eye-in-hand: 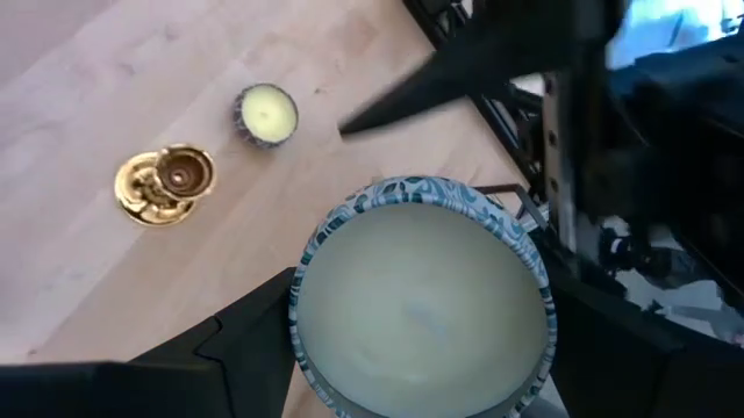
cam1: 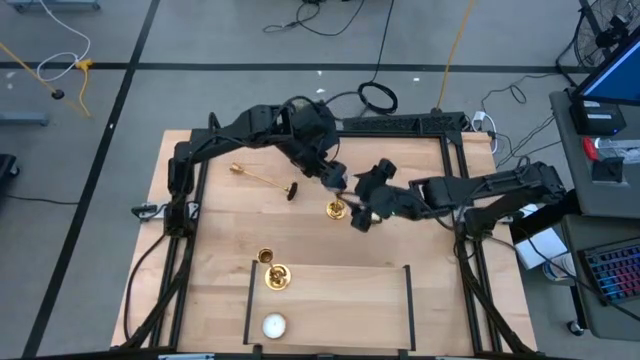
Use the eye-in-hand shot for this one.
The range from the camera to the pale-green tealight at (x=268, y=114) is 0.371 m.
